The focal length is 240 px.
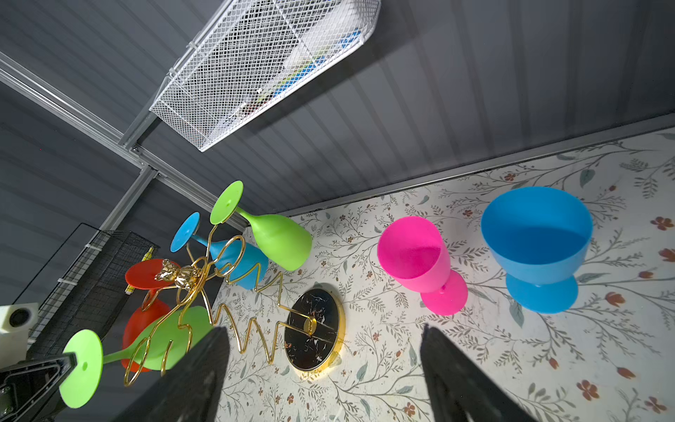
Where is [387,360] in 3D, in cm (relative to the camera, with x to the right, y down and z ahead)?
(10.7, 24.6, 40.2)

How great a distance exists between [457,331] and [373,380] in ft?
0.525

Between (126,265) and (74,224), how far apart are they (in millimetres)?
160

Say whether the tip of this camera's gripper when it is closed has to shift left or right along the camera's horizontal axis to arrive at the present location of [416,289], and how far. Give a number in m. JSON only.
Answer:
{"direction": "right", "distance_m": 0.120}

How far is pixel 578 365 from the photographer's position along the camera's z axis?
275 mm

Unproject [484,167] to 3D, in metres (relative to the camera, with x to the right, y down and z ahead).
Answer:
(0.320, -0.072, 0.474)

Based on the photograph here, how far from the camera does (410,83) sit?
0.408 m

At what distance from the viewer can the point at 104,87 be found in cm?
58.2

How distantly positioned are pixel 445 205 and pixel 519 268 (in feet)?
0.872

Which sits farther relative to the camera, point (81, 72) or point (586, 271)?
point (81, 72)

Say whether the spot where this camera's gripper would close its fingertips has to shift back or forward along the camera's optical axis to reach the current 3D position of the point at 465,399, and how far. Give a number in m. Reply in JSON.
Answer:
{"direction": "back", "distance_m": 0.028}

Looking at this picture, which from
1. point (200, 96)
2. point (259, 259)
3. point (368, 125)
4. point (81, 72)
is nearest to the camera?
point (200, 96)

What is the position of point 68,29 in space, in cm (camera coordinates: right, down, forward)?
(-51.4, -33.2, 47.3)

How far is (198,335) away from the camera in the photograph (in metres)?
0.362

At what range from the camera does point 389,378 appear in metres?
0.386

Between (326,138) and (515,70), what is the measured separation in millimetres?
349

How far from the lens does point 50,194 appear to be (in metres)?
0.612

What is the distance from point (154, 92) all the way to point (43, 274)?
1.651 feet

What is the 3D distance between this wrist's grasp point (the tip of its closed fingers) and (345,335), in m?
0.425

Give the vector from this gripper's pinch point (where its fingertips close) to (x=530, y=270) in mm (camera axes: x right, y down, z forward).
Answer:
(195, 7, 128)

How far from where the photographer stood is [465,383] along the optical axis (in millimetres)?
66

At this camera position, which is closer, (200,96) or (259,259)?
(200,96)

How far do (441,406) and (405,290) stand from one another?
1.277 feet

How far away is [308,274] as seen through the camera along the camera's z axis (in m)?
0.620

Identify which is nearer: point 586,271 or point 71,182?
point 586,271

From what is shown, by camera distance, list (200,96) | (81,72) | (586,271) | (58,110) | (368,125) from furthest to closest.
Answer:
(58,110), (81,72), (368,125), (200,96), (586,271)

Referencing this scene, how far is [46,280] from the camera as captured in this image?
0.583 metres
